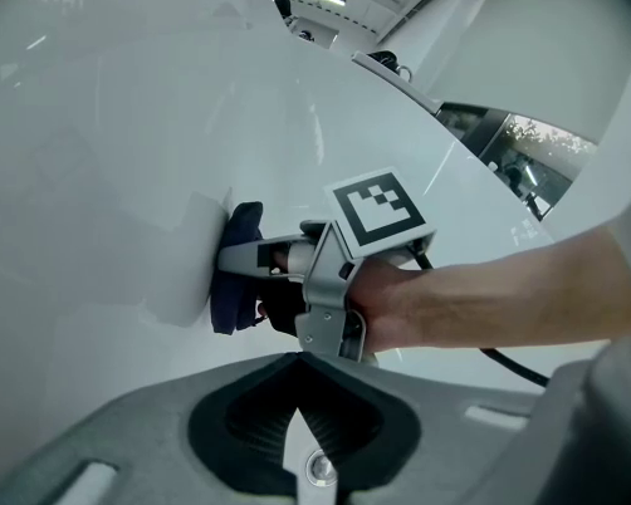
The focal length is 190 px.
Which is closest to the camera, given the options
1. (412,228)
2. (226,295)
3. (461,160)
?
(412,228)

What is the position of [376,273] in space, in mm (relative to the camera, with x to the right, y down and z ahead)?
(46, 15, 138)

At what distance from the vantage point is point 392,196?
0.131m

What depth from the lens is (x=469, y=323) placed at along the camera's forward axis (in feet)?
0.369

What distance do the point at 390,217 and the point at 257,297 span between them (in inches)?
5.76

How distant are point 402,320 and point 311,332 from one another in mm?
69

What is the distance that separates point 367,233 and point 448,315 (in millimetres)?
84

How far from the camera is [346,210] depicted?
13.2 centimetres

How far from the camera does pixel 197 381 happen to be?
0.206 feet

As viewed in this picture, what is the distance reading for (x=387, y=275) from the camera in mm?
136

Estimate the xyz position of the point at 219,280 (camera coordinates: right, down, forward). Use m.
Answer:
(-0.100, 0.029, 0.180)

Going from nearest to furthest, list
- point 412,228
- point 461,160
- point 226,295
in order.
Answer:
point 412,228, point 226,295, point 461,160

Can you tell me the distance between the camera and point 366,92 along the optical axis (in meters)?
0.609

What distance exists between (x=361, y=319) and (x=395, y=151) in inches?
28.39

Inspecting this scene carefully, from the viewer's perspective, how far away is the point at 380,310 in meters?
0.134

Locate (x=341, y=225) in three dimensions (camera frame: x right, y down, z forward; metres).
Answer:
(0.018, -0.018, 0.128)

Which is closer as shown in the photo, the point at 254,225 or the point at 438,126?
the point at 254,225

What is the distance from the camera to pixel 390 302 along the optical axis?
13.0 cm

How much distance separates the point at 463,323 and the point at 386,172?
12.7 centimetres

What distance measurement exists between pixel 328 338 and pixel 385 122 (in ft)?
2.643

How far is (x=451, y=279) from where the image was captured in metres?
0.124

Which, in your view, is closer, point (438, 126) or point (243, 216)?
point (243, 216)
